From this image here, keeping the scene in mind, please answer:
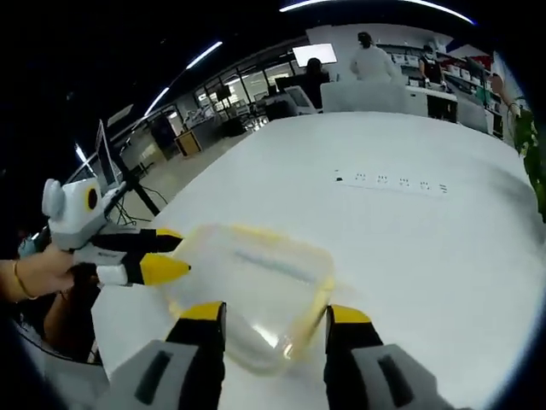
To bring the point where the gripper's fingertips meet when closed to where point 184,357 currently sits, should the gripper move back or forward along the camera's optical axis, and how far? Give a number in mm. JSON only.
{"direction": "back", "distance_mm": 84}

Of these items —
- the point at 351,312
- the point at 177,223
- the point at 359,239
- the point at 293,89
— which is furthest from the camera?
the point at 293,89

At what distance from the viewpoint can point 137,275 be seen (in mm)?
125

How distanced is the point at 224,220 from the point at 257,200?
7.5 cm

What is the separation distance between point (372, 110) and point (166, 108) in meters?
5.963

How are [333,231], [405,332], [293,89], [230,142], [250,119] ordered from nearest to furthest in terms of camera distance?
1. [405,332]
2. [333,231]
3. [293,89]
4. [230,142]
5. [250,119]

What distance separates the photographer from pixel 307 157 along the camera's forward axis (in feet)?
1.402

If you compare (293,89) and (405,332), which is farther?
(293,89)

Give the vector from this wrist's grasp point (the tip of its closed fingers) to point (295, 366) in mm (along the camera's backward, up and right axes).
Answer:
(-1, -87, 9)

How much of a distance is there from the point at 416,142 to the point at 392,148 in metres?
0.103

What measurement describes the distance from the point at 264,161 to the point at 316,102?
162.2 centimetres

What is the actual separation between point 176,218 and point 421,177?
0.570 m

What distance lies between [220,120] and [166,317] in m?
4.915

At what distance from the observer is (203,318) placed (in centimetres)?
7.8

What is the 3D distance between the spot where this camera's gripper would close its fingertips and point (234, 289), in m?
0.105

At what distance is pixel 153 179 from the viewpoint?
3.774 metres

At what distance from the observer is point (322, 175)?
347mm

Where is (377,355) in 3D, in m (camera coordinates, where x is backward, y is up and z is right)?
(-0.047, -0.055, 0.041)

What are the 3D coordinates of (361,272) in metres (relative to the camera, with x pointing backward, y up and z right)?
(-0.181, -0.062, 0.099)

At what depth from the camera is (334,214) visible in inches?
10.21

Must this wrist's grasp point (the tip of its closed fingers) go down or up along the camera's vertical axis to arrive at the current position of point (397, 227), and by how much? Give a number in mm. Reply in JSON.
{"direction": "up", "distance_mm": 42}

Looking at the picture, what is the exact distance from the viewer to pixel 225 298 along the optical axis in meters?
0.202

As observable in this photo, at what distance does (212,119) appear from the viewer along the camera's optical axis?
12.843 ft

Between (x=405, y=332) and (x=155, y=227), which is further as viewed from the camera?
(x=155, y=227)

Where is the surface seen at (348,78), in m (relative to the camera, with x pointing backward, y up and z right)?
(-2.718, 2.983, 1.577)

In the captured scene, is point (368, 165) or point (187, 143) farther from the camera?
point (187, 143)

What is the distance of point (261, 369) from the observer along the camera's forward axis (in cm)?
13.3
